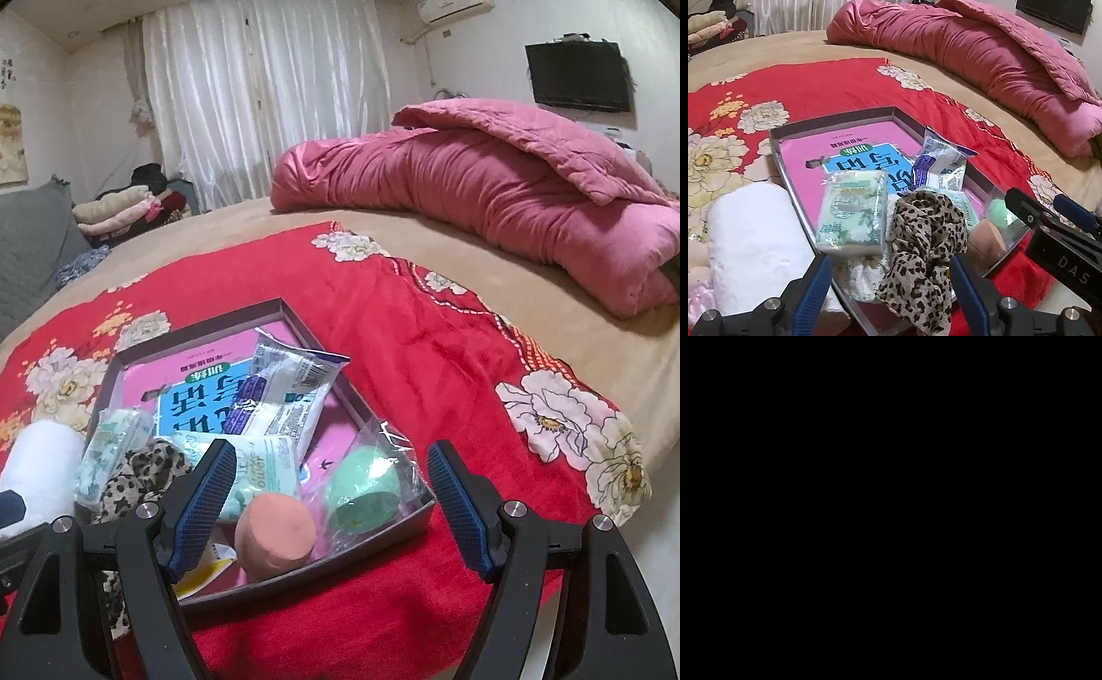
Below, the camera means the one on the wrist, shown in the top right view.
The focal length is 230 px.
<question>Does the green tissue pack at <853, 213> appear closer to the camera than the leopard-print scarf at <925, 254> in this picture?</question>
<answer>No</answer>
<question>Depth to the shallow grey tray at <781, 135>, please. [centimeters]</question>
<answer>Roughly 30.7 centimeters from the viewpoint.</answer>
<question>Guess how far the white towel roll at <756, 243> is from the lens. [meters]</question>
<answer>0.126 meters.</answer>
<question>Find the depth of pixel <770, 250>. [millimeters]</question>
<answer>125 millimeters from the camera.</answer>
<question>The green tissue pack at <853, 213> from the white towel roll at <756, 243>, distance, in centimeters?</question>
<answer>7.8 centimeters or so.</answer>
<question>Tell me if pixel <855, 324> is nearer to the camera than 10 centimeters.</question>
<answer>No</answer>
